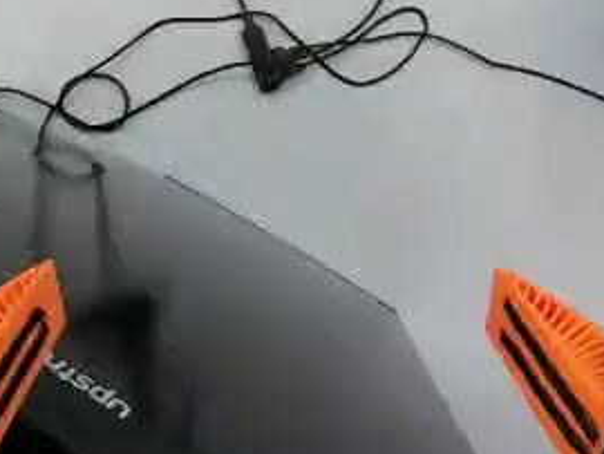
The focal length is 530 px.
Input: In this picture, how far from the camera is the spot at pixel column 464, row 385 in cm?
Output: Roughly 93.5 cm.
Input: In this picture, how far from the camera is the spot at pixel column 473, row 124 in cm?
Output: Roughly 92.1 cm.
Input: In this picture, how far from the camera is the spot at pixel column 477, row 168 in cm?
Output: Roughly 92.3 cm.
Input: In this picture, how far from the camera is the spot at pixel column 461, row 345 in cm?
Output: Roughly 93.4 cm.
